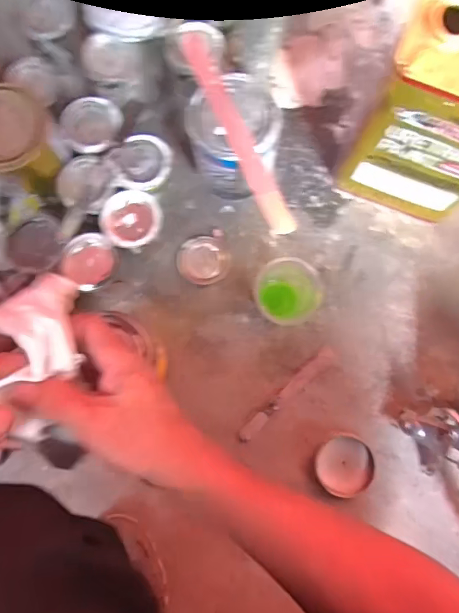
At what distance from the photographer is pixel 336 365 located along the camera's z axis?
599 millimetres

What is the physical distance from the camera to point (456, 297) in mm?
617

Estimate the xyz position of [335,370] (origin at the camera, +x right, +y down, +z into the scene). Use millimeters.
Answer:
(141, 85, 598)

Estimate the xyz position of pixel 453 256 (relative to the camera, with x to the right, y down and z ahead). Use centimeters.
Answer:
(31.4, -7.0, 62.7)

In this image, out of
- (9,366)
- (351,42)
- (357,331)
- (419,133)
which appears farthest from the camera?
(351,42)

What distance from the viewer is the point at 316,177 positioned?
25.38 inches

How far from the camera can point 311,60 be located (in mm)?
682

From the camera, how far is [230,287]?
616 millimetres

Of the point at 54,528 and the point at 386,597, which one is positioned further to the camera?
the point at 54,528

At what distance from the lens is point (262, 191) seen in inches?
19.82

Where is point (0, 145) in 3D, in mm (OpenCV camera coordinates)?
(-261, -183, 508)

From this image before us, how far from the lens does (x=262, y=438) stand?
0.58 m

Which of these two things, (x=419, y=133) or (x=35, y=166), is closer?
(x=419, y=133)

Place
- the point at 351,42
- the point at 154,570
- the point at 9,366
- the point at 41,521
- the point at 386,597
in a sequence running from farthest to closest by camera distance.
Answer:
the point at 351,42 > the point at 154,570 > the point at 41,521 > the point at 9,366 > the point at 386,597

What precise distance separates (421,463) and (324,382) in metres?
0.16

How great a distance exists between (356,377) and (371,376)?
20 mm

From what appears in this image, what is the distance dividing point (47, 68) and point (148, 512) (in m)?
0.62

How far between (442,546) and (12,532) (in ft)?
1.69

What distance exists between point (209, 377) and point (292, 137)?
37.3cm

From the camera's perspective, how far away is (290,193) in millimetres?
641

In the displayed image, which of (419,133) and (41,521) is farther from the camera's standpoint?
(419,133)

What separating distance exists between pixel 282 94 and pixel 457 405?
1.635ft

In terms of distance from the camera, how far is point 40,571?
1.021 feet
